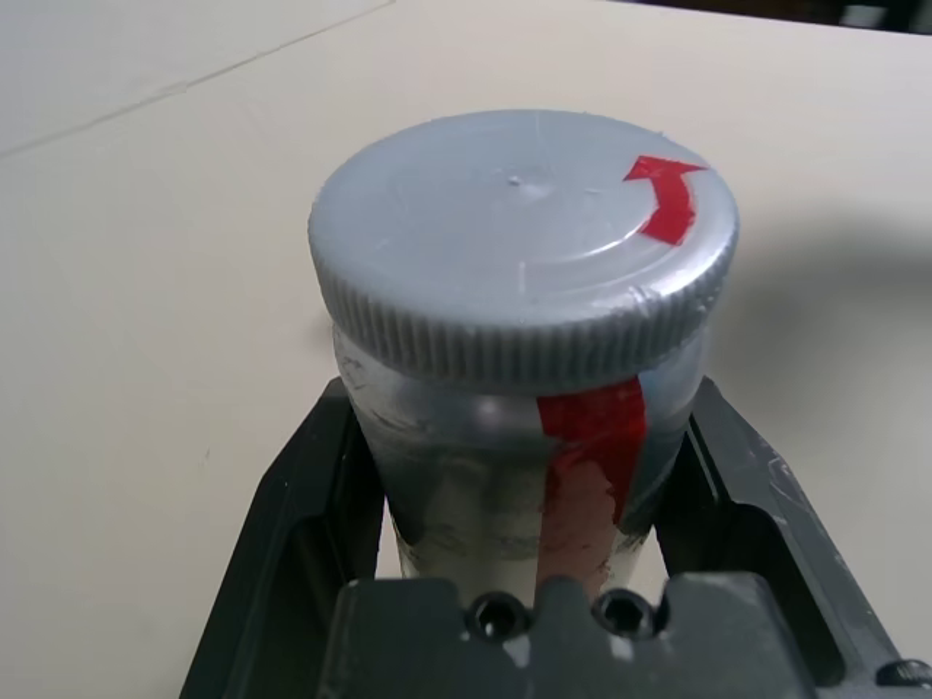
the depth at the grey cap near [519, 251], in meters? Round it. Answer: 0.06 m.
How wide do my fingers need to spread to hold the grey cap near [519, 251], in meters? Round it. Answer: 0.05 m.
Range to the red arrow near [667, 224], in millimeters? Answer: 66 mm.
